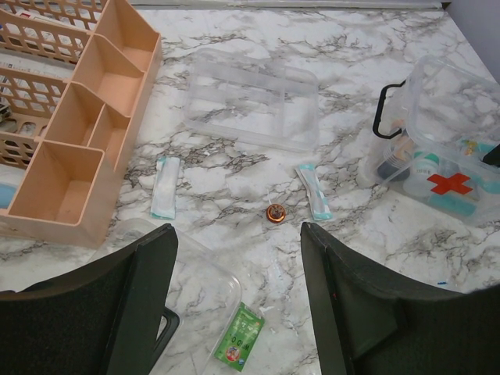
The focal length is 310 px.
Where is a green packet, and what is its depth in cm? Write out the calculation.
Location: (233, 351)
Edge pixels: (227, 330), (253, 344)
Apparent size = sqrt((253 - 227)^2 + (344 - 330)^2) = 30 px
Physical size ≈ 3.2 cm
Distance = focal length * physical size / apparent size = 310 * 3.2 / 30 = 33.1 cm
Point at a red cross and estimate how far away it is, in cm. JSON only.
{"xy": [445, 183], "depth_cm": 42.4}
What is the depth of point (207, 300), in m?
0.357
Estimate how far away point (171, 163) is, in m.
0.416
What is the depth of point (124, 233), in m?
0.369
